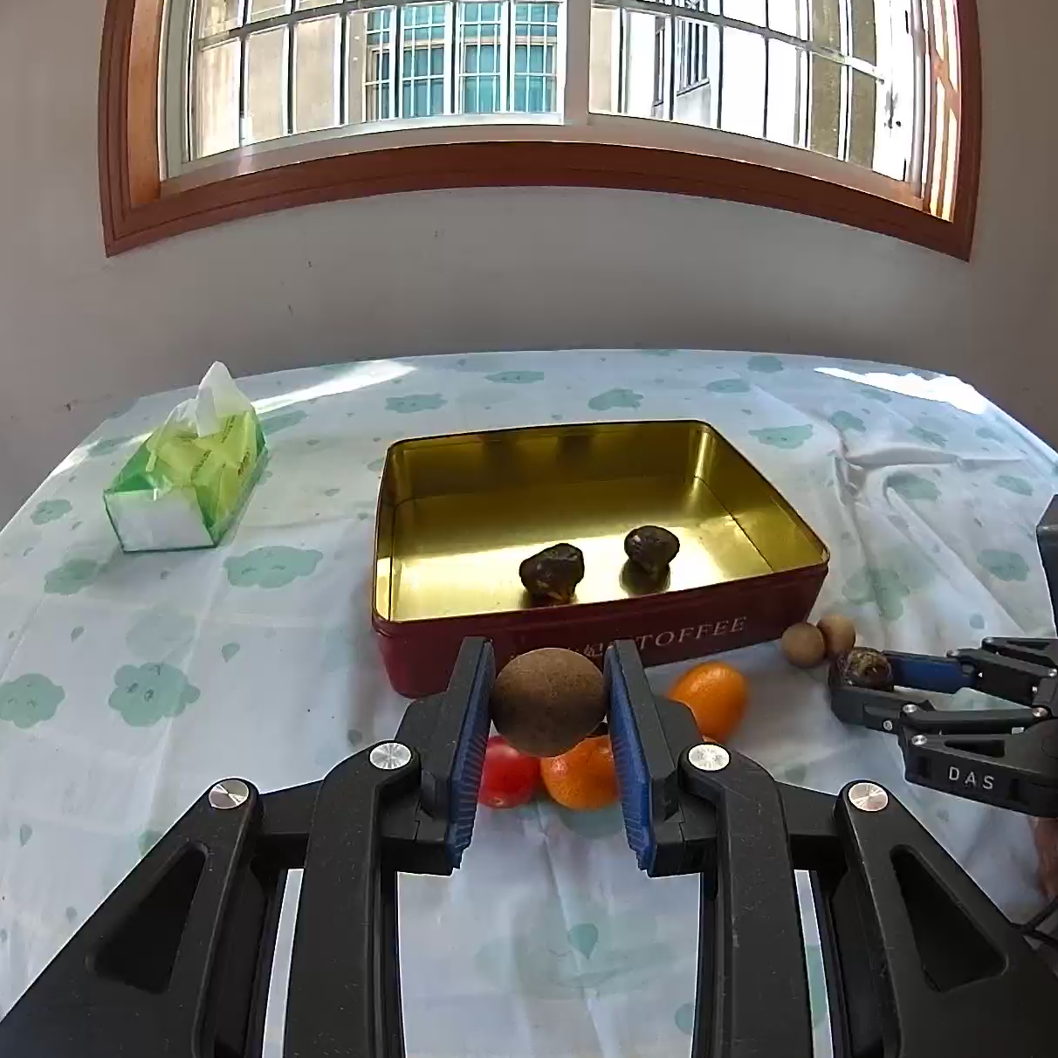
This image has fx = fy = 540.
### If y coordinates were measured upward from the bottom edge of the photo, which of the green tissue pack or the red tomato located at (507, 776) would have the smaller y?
the red tomato

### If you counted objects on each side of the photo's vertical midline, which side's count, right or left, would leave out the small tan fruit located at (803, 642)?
left

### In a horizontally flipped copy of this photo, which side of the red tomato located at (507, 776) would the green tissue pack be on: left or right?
right

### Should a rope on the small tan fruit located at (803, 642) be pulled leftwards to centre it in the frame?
yes

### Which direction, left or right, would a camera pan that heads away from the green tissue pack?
right

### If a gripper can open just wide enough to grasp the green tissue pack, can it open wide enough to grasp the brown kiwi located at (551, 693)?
yes

